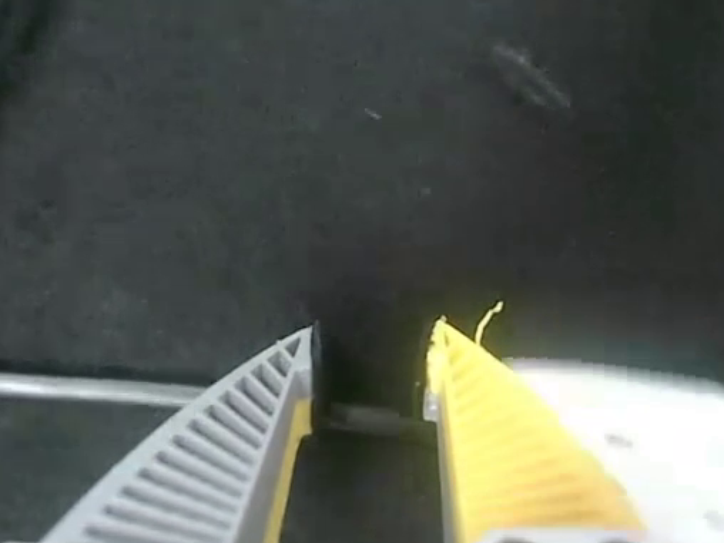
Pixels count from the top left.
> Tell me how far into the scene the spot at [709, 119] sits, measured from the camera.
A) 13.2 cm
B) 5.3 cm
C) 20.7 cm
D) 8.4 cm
A
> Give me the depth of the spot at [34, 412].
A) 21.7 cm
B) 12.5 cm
B
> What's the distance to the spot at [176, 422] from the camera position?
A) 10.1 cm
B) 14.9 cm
A
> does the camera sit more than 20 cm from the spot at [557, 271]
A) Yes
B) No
B
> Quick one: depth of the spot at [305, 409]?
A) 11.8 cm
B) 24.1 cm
A
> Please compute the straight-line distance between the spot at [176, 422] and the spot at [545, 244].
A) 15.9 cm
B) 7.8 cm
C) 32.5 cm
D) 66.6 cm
B
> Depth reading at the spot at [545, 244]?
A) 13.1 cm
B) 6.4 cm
A
